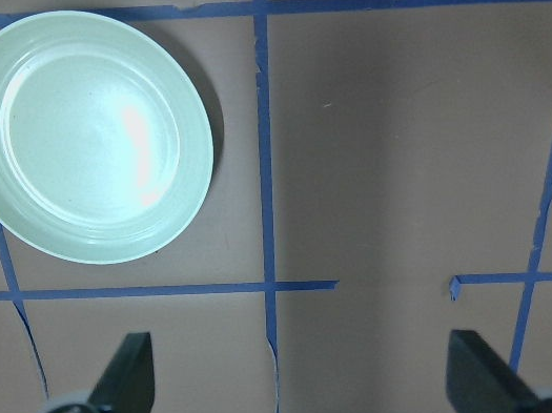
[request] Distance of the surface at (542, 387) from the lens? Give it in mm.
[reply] 498 millimeters.
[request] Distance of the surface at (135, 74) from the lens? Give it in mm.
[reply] 370 millimeters.
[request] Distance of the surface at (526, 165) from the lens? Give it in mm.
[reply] 412 millimeters.
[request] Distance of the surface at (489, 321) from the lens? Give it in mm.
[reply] 468 millimeters.
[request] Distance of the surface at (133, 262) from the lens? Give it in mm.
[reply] 438 millimeters.
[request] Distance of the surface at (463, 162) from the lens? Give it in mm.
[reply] 410 millimeters.
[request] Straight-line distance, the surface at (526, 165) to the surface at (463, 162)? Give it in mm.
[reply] 53 millimeters.
